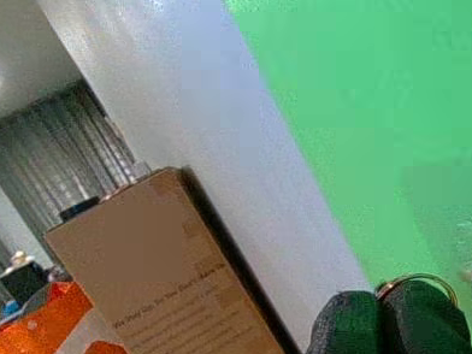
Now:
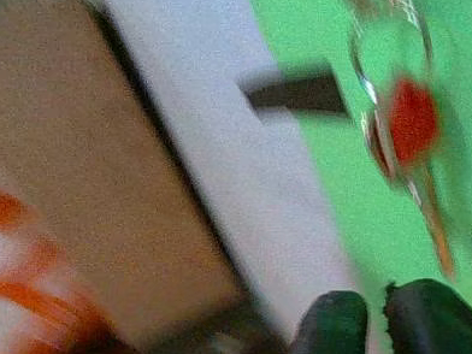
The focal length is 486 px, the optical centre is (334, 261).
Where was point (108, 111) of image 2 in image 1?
[201, 268]
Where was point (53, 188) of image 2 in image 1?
[153, 340]
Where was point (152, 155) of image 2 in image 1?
[239, 303]
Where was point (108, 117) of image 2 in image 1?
[201, 273]
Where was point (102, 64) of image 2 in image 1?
[196, 229]
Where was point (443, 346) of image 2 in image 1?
on the gripper
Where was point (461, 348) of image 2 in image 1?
on the gripper
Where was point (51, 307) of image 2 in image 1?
out of view
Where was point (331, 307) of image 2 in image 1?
on the gripper
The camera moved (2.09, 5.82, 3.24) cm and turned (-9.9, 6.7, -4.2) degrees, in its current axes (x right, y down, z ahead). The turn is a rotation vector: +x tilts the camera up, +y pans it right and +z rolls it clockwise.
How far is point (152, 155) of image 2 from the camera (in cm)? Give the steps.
Match in image 1: (239, 303)
Lens distortion: small
With the camera's turn undone = (239, 303) rotated by (9.9, -6.7, 4.2) degrees = (178, 209)
Parallax in y = 209 - 155 = 54 px
Pixels from centre = 209 - 261 = -52 px
Depth = (focal length × move down - pixels from centre × move ahead) / parallax = (486 × 5.82 - (-52) × 3.24) / 54 = (2828.52 - (-168.48)) / 54 = 2997 / 54 = 55.5 cm
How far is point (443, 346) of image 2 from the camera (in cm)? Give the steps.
Match in image 1: it moves with the camera, so can't triangulate
Estimated depth ≈ 7.5 cm
